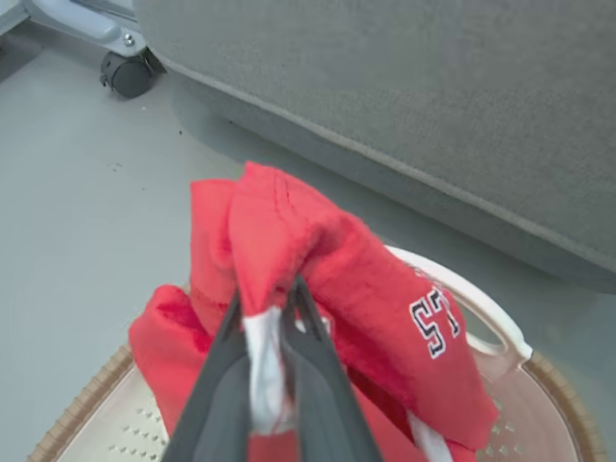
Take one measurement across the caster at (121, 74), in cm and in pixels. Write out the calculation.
Physical size ≈ 6.6 cm
Endpoints: (100, 76), (153, 73)
Apparent size = √((153 − 100)² + (76 − 73)²) = 53 px
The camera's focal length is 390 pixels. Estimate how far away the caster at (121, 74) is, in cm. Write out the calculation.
Distance = focal length × physical size ÷ apparent size = 390 × 6.6 ÷ 53 = 48.6 cm
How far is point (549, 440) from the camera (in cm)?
20.2
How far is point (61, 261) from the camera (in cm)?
41.3
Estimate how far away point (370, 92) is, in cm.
26.8
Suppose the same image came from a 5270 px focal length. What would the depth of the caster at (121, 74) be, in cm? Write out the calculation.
Distance = focal length × physical size ÷ apparent size = 5270 × 6.6 ÷ 53 = 656.3 cm
